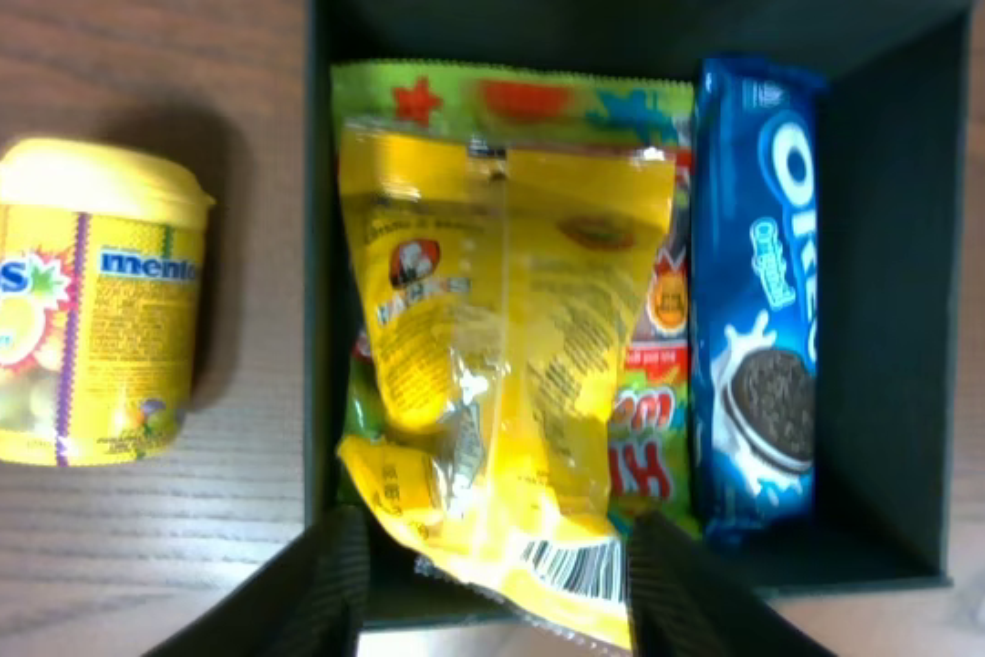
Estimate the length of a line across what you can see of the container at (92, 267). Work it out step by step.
True size ≈ 9.0 cm
Opposite edges: (76, 464), (103, 146)
Size in the image = √((103 − 76)² + (464 − 146)²) = 319 px
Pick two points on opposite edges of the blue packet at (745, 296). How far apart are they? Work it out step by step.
True size ≈ 4.3 cm
Opposite edges: (692, 295), (816, 298)
Size in the image = √((816 − 692)² + (298 − 295)²) = 124 px
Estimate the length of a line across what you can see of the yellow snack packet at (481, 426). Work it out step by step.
True size ≈ 13.7 cm
Opposite edges: (466, 582), (508, 149)
Size in the image = √((508 − 466)² + (582 − 149)²) = 435 px
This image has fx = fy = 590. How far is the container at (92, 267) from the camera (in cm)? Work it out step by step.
Distance = focal length × true size / size in the image = 590 × 9.0 / 319 = 16.6 cm
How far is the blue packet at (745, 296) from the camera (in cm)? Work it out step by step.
Distance = focal length × true size / size in the image = 590 × 4.3 / 124 = 20.5 cm
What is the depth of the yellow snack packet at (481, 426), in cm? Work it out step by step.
Distance = focal length × true size / size in the image = 590 × 13.7 / 435 = 18.6 cm
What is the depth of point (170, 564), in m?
0.223
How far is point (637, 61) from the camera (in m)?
0.210
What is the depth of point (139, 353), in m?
0.173
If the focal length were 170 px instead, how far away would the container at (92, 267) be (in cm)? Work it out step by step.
Distance = focal length × true size / size in the image = 170 × 9.0 / 319 = 4.8 cm
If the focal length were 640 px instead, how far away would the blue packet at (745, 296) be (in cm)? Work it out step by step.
Distance = focal length × true size / size in the image = 640 × 4.3 / 124 = 22.2 cm
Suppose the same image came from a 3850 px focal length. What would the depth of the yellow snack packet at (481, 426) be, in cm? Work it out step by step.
Distance = focal length × true size / size in the image = 3850 × 13.7 / 435 = 121.3 cm
